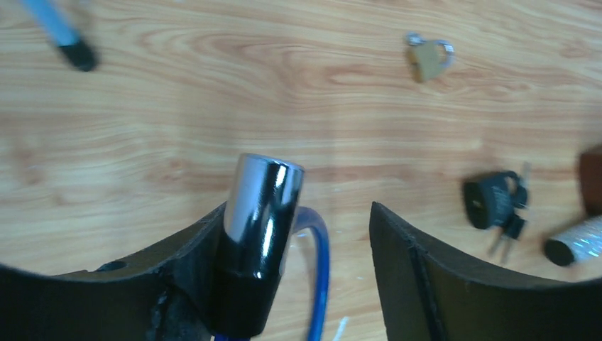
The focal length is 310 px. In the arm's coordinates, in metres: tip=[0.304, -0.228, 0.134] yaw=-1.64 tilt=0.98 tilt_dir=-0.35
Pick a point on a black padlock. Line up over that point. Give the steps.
Black padlock: pixel (485, 190)
Going straight down, the gripper lands at: (248, 197)
Error right in the image ≈ 0.254 m
Error up in the image ≈ 0.006 m
Image right, in the arm's axes = (cos(yaw), sin(yaw)) = (cos(-1.64), sin(-1.64)) = (-0.069, -0.998)
Image up, in the arm's axes = (-sin(yaw), cos(yaw)) = (0.998, -0.069)
Move = error right · image right + error up · image up = 0.254 · (-0.069, -0.998) + 0.006 · (0.998, -0.069) = (-0.012, -0.254) m
Target = tip + move = (0.304, -0.228) + (-0.012, -0.254) = (0.292, -0.482) m
Distance to move = √((-0.012)² + (-0.254)²) = 0.254 m
Lined up before moving (within 0.02 m)? 0.254 ≥ 0.02, so no
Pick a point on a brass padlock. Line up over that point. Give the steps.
Brass padlock: pixel (429, 67)
Going straight down, the gripper lands at: (248, 197)
Error right in the image ≈ 0.184 m
Error up in the image ≈ 0.134 m
Image right, in the arm's axes = (cos(yaw), sin(yaw)) = (cos(-1.64), sin(-1.64)) = (-0.069, -0.998)
Image up, in the arm's axes = (-sin(yaw), cos(yaw)) = (0.998, -0.069)
Move = error right · image right + error up · image up = 0.184 · (-0.069, -0.998) + 0.134 · (0.998, -0.069) = (0.121, -0.193) m
Target = tip + move = (0.304, -0.228) + (0.121, -0.193) = (0.425, -0.421) m
Distance to move = √(0.121² + (-0.193)²) = 0.228 m
Lined up before moving (within 0.02 m)? 0.228 ≥ 0.02, so no
